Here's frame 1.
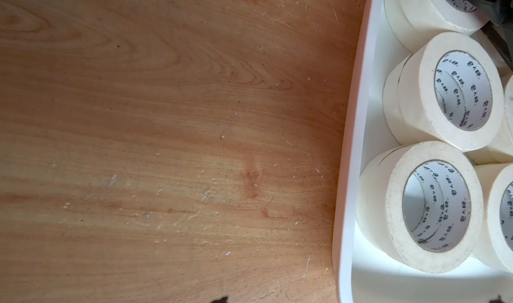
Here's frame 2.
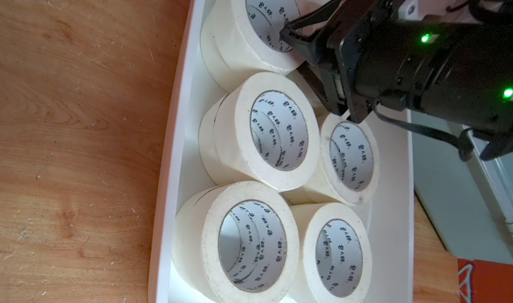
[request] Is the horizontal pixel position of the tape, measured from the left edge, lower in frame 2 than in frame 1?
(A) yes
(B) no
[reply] A
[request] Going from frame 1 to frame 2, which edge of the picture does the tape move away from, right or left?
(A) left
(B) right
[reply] B
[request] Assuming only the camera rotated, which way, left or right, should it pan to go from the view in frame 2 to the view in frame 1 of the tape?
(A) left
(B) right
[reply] A
